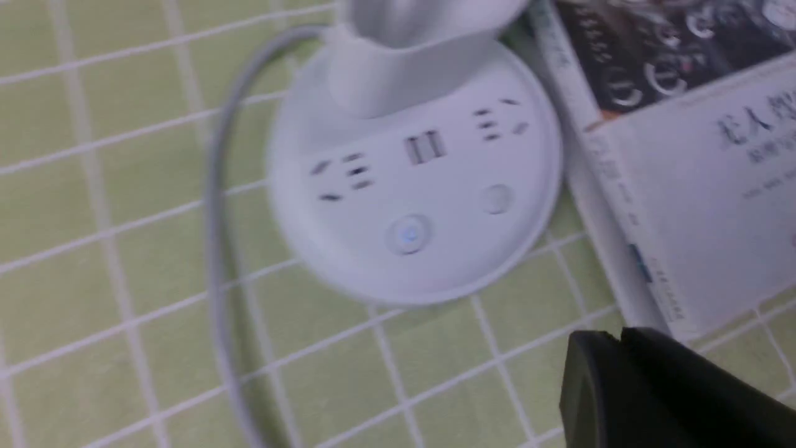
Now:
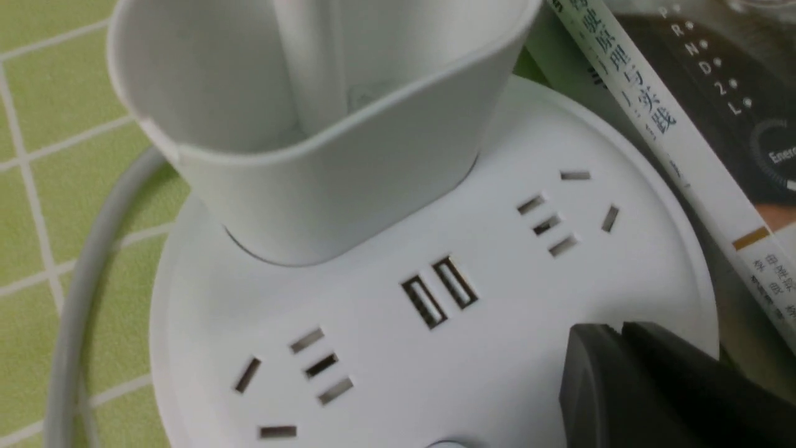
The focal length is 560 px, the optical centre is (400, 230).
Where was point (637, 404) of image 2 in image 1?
on the gripper
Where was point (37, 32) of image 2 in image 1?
out of view
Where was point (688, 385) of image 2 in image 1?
on the gripper
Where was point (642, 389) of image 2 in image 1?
on the gripper
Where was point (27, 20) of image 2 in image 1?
out of view
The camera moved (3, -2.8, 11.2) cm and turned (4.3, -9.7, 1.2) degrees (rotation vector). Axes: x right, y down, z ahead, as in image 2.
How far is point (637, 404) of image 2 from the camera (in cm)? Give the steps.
In image 1: it moves with the camera, so can't triangulate
Depth ~ 9.1 cm
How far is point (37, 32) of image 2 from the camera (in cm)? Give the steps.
In image 1: out of view, so can't triangulate
Depth ~ 18.6 cm
